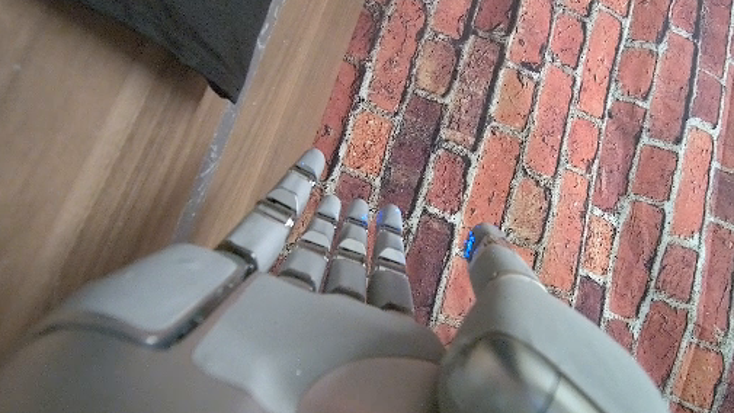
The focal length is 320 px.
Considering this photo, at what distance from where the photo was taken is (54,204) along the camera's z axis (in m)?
0.116

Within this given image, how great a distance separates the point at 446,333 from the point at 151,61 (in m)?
0.459

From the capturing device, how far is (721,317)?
495 millimetres

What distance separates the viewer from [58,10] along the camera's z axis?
0.326 ft

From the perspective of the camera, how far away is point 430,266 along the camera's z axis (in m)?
0.484

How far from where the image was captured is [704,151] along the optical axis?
0.538 m

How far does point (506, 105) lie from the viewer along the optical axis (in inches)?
20.50

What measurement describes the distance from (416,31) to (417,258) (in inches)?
13.35

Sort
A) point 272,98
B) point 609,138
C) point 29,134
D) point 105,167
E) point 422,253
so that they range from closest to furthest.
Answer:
1. point 29,134
2. point 105,167
3. point 272,98
4. point 422,253
5. point 609,138

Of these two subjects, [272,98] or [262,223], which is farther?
[272,98]

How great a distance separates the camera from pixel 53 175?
11.2 centimetres

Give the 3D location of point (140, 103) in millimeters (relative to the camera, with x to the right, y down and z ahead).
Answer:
(-95, -40, 140)

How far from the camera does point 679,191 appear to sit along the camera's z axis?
52.4 centimetres

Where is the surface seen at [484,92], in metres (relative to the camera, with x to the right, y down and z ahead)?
(0.191, -0.170, 0.522)

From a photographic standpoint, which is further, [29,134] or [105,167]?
[105,167]

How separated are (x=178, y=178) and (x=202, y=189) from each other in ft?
0.099

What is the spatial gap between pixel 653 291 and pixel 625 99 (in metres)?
0.302

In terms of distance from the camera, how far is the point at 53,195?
11.4cm

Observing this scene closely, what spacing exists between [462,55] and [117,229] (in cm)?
52.3

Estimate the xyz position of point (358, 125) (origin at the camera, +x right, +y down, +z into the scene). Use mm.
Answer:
(-12, -114, 503)

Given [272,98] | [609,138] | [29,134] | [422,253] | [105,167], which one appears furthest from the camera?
[609,138]

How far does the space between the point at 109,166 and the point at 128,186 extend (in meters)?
0.015

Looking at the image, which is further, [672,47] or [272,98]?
[672,47]
